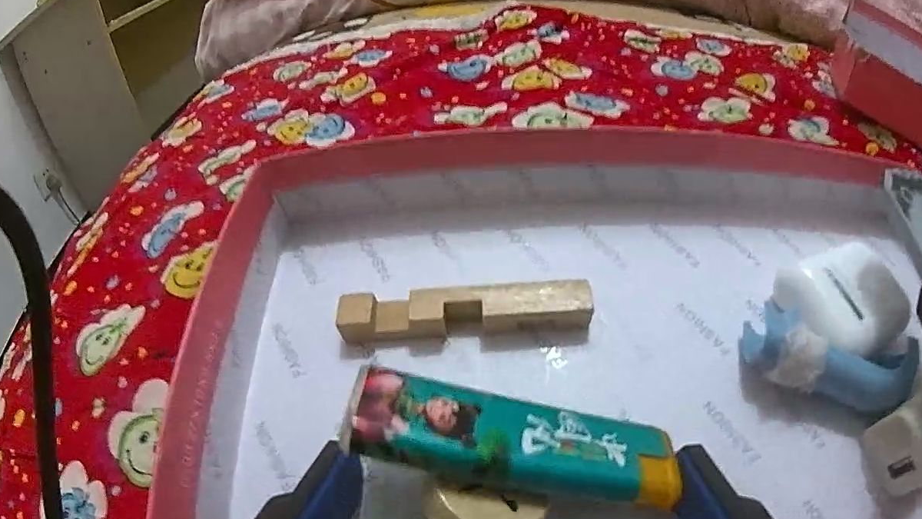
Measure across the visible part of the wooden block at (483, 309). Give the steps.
Actual size: about 7.5 cm
Edges: (337, 319), (592, 302)
Size in pixels = sqrt((592 - 337)^2 + (319 - 302)^2) = 256 px
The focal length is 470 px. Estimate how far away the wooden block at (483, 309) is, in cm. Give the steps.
Depth = focal length * actual size / size in pixels = 470 * 7.5 / 256 = 13.8 cm
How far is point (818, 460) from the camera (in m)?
0.119
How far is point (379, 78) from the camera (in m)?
0.288
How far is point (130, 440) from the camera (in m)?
0.119
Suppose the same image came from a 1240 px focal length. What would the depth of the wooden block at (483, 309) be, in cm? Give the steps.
Depth = focal length * actual size / size in pixels = 1240 * 7.5 / 256 = 36.3 cm
